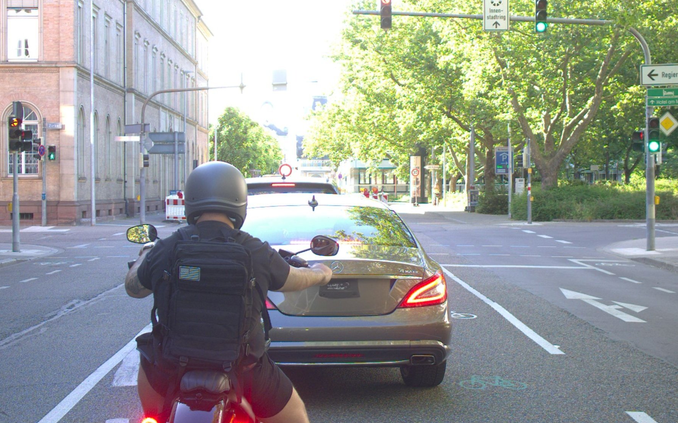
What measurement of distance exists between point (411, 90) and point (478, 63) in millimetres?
17711

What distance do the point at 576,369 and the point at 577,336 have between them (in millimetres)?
2484

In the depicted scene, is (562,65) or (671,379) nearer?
(671,379)

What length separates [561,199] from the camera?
5549cm

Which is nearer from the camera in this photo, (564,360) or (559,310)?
(564,360)

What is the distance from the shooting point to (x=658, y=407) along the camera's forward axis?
357 inches

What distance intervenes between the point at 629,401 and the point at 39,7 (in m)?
42.1

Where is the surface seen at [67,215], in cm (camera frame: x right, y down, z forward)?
(-1006, 16, 4822)

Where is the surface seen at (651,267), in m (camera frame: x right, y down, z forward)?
(6.09, 1.09, 25.44)

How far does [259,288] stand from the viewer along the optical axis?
4.99 meters

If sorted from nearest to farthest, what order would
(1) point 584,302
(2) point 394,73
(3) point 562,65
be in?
(1) point 584,302
(3) point 562,65
(2) point 394,73

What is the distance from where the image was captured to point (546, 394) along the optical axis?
9.51 meters

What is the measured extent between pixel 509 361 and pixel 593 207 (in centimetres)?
4326

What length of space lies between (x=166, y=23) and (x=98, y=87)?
1808 centimetres

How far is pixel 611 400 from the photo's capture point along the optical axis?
9353 mm

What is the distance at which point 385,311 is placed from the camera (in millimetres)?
8633

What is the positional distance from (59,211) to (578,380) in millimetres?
39814

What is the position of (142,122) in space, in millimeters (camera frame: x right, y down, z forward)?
(-9153, -4135, 60652)

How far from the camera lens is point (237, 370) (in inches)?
192

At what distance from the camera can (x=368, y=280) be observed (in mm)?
8642

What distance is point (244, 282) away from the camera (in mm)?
4873

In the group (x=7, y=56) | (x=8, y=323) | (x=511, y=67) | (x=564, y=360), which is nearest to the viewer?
(x=564, y=360)
